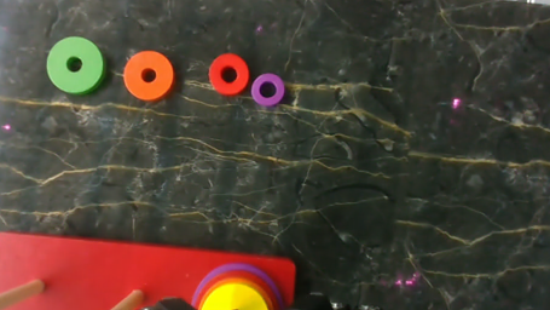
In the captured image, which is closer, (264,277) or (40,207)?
(264,277)

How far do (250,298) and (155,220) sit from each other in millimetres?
80

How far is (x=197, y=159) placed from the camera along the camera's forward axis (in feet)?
1.079

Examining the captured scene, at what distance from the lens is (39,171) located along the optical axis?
32.8 cm

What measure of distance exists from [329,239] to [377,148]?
0.061 meters

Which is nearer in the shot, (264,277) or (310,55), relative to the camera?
(264,277)

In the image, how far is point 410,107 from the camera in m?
0.330

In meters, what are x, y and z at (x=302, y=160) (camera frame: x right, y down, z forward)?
(0.017, 0.003, 0.329)

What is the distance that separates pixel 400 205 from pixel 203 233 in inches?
4.67

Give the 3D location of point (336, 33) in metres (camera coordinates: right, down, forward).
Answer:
(0.037, -0.073, 0.332)

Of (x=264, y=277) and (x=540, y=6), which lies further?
(x=540, y=6)

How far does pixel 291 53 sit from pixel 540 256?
188mm

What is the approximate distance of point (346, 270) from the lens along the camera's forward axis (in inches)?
12.85

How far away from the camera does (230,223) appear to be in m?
0.327

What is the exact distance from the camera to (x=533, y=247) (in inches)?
12.87

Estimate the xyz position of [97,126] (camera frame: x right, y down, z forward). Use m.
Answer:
(-0.109, -0.017, 0.329)

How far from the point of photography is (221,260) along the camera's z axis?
0.318 m

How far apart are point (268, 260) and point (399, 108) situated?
119 mm

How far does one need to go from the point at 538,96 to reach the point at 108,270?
0.895 feet

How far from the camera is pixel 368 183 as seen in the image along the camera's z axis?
328 mm

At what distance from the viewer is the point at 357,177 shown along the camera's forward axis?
328 millimetres
